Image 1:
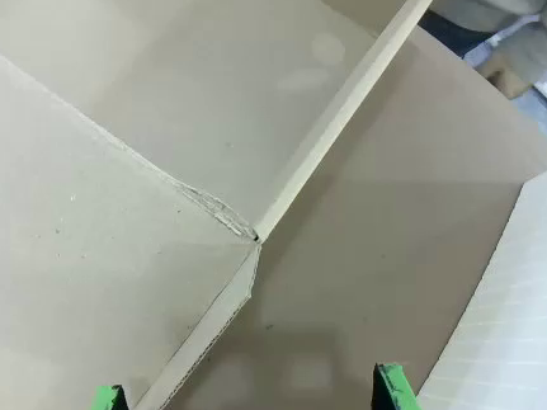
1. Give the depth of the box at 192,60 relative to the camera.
29.3 cm
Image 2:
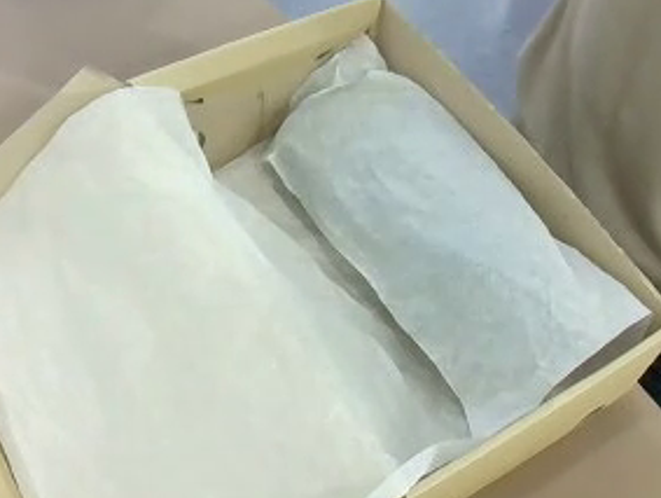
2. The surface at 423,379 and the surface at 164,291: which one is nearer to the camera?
The surface at 164,291
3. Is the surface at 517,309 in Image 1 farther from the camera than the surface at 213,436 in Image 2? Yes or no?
No
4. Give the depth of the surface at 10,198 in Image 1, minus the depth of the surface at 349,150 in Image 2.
-41.9 cm
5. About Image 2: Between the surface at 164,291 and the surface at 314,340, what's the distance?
9.5 cm
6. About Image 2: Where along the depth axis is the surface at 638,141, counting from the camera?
58.4 cm
